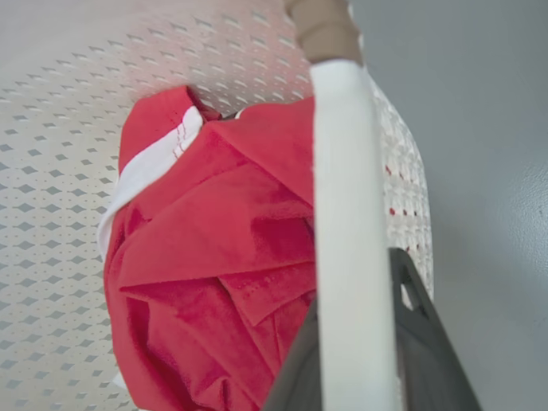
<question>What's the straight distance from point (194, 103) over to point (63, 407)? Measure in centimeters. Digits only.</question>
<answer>20.3</answer>
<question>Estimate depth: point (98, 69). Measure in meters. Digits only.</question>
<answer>0.218</answer>
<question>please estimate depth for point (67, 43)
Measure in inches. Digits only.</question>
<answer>7.8</answer>
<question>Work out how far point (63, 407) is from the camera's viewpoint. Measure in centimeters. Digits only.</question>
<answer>25.9</answer>
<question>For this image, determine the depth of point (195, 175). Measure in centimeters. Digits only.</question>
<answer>19.9</answer>
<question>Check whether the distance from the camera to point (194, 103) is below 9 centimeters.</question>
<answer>No.</answer>
